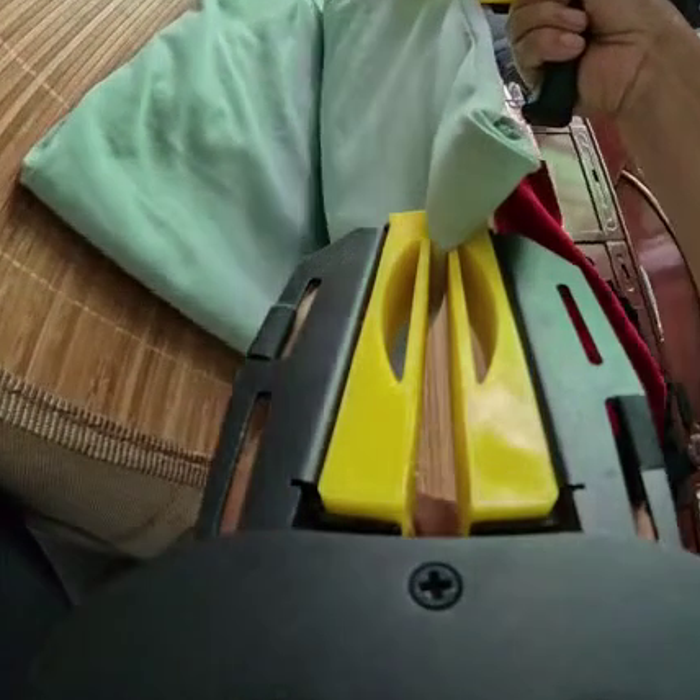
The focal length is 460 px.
Would you say the point at (205, 146) sits under 30 cm away from the camera?
a: Yes
b: No
a
Find the depth of the point at (112, 506).
a: 89.1 cm
b: 44.6 cm
c: 11.2 cm
d: 22.4 cm
d
Tell me how far into the scene the point at (331, 520) sits, measured from the camera.
a: 13.2 cm
b: 3.9 cm
c: 2.2 cm
d: 7.2 cm
d
